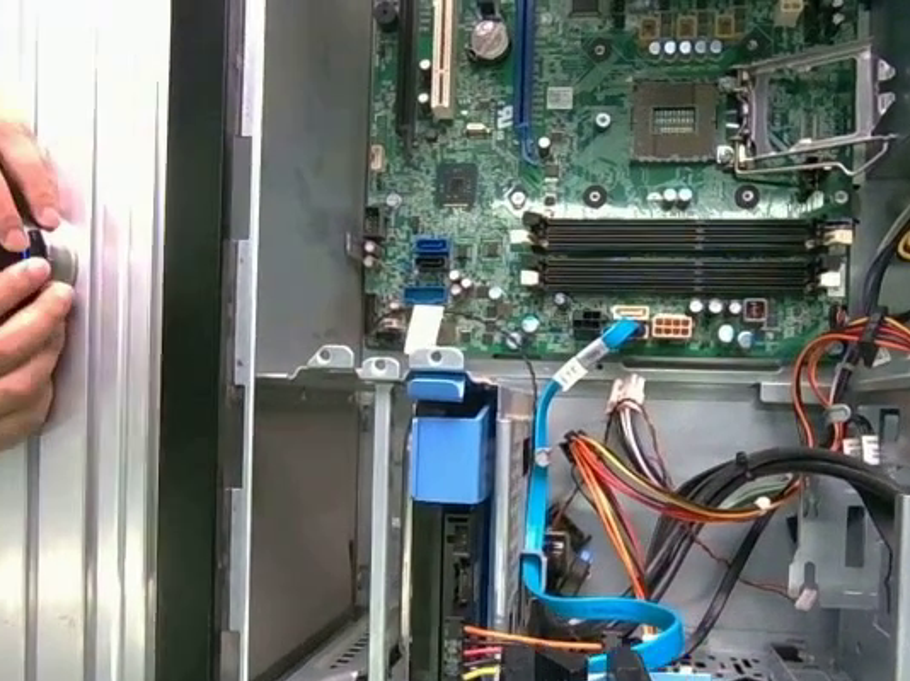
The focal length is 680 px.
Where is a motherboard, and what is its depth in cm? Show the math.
Location: (592, 162)
Edge pixels: (370, 173), (850, 182)
Size in pixels = sqrt((850 - 370)^2 + (182 - 173)^2) = 480 px
True size: about 24.5 cm
Depth = focal length * true size / size in pixels = 680 * 24.5 / 480 = 34.7 cm
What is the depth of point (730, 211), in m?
0.337
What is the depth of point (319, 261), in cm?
31.3
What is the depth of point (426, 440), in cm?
21.1
